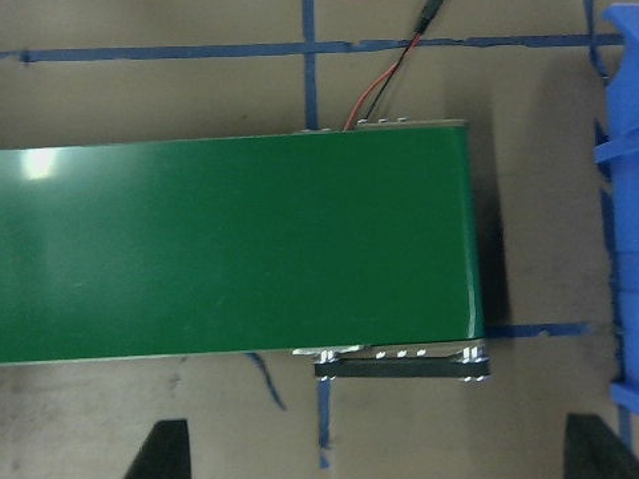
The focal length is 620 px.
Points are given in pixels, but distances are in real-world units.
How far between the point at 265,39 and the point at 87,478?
0.379 metres

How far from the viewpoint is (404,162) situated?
0.433 meters

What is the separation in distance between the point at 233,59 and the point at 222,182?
0.130 m

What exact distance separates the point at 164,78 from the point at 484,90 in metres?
0.264

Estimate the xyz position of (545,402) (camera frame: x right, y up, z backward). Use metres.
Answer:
(0.180, -0.130, -0.496)

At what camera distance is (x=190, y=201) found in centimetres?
43.5

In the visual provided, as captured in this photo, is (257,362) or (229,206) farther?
(257,362)

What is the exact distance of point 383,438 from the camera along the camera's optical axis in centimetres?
49.6

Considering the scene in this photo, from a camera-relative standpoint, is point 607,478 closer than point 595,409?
Yes

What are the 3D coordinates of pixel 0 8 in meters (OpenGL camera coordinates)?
(-0.265, 0.192, -0.506)

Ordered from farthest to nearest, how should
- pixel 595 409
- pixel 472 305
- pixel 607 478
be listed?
pixel 595 409
pixel 472 305
pixel 607 478

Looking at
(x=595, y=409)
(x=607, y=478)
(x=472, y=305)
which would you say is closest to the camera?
(x=607, y=478)

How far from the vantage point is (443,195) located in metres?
0.433

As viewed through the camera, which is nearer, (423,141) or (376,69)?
(423,141)

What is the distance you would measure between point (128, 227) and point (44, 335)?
0.092 meters

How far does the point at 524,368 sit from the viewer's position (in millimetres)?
497

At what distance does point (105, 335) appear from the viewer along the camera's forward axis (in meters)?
0.431

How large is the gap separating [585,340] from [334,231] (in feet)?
0.753

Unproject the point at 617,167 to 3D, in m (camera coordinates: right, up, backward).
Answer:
(0.233, 0.056, -0.479)

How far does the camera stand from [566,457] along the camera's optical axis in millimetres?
146

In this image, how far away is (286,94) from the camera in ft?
1.651

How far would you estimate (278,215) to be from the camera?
434mm

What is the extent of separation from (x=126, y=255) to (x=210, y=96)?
15.3cm
